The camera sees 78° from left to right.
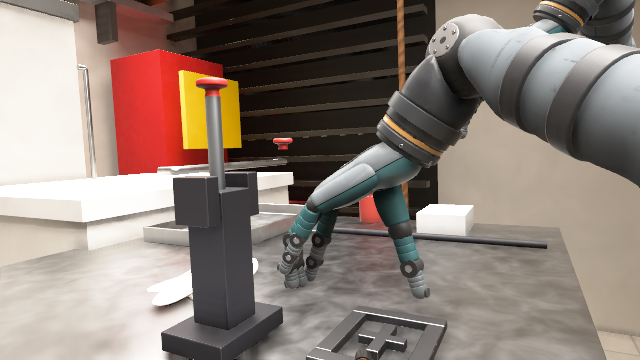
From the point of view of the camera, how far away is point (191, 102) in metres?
2.560

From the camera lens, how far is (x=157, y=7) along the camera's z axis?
10.840 ft

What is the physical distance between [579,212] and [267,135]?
213.5 centimetres

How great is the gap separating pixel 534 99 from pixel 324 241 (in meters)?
0.239

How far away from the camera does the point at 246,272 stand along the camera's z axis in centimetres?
52.2

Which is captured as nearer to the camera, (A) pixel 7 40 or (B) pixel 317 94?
(A) pixel 7 40

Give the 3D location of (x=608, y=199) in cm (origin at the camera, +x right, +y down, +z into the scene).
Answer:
(170.1, 11.5, 231.4)

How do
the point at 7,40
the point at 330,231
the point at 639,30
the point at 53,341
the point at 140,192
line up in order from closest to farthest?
the point at 330,231
the point at 53,341
the point at 140,192
the point at 7,40
the point at 639,30

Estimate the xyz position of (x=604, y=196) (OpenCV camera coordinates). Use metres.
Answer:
(1.683, 0.098, 2.322)

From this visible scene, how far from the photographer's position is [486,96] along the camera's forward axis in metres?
0.259

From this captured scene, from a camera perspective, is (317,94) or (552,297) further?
(317,94)

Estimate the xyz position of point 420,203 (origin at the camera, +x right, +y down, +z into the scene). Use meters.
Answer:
(0.726, 0.170, 2.836)

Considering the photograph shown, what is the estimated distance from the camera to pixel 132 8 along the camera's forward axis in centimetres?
280.7

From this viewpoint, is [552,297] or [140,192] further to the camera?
[140,192]

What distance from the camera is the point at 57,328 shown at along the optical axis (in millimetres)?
576

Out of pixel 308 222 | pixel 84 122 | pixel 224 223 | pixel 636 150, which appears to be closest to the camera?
pixel 636 150

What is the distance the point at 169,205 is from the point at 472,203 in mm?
2074

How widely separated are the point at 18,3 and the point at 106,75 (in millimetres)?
1200

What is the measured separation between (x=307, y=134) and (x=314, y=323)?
7.627ft

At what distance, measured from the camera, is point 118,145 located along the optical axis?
2.808 metres

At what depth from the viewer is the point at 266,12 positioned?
2894 mm

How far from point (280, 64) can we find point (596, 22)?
254.3 cm

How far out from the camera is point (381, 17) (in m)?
2.497
